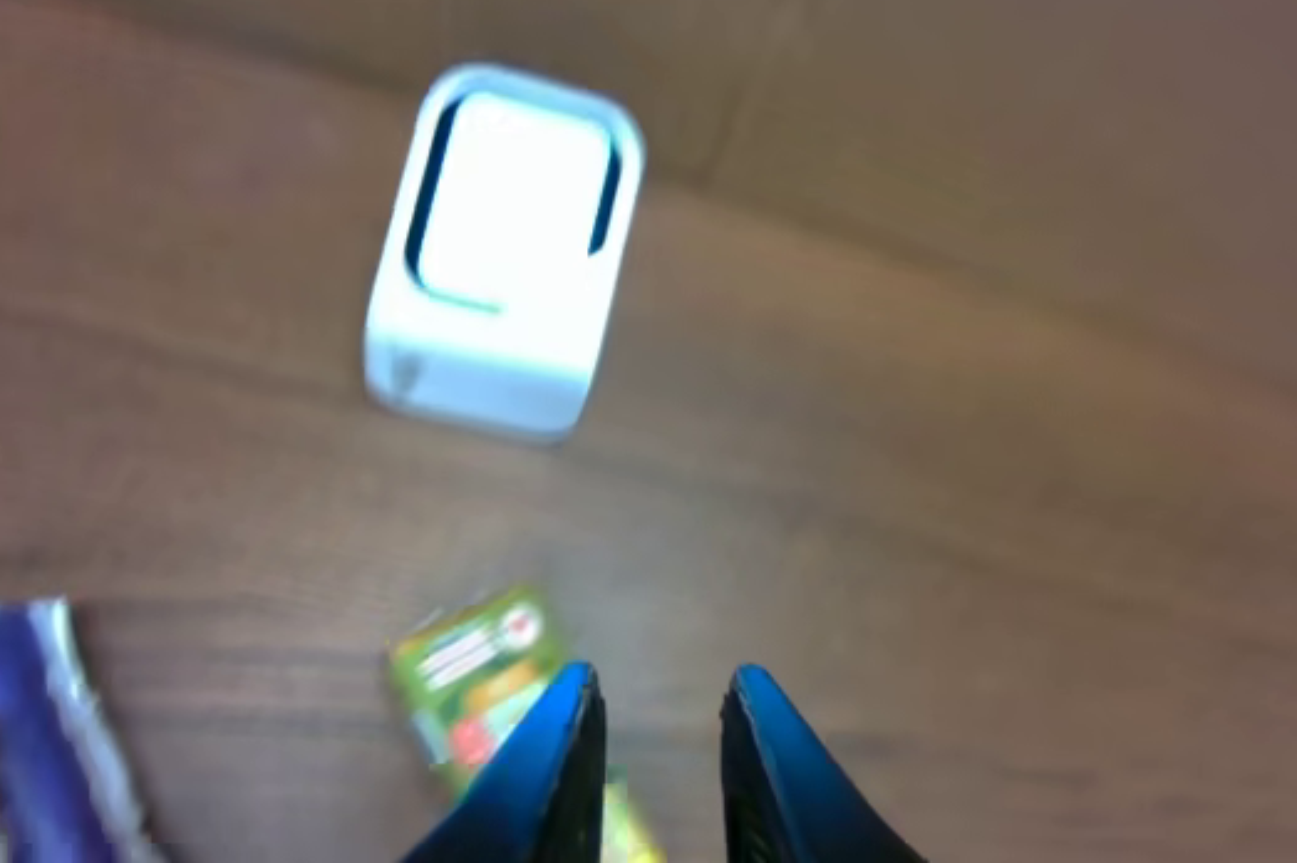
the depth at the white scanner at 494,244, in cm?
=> 31.1 cm.
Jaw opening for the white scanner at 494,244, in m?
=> 0.088 m.
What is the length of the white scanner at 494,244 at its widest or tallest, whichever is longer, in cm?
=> 14.4 cm.
